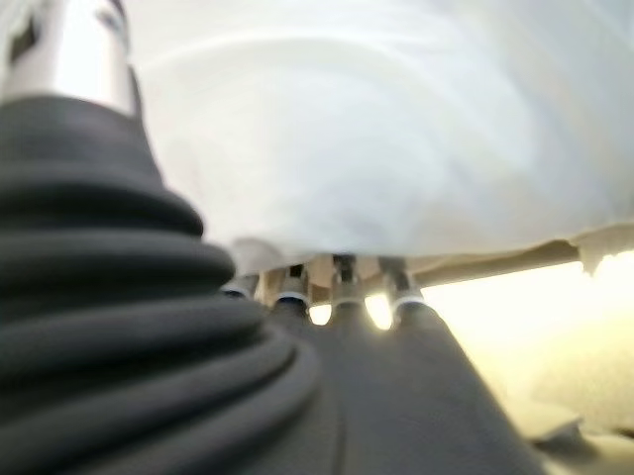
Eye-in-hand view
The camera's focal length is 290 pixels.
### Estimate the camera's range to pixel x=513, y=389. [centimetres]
37.8

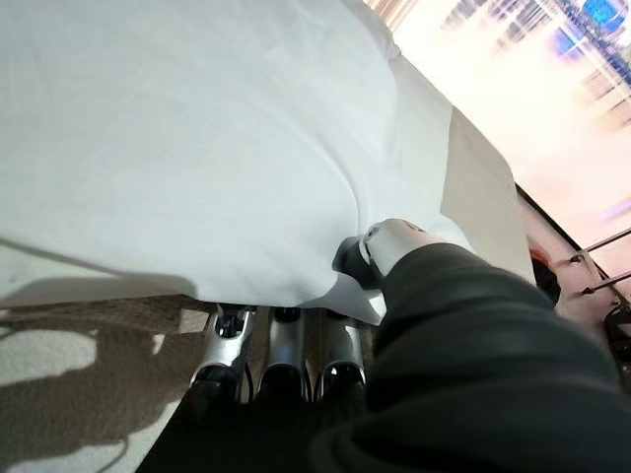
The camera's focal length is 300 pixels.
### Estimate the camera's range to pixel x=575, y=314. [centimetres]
220.5

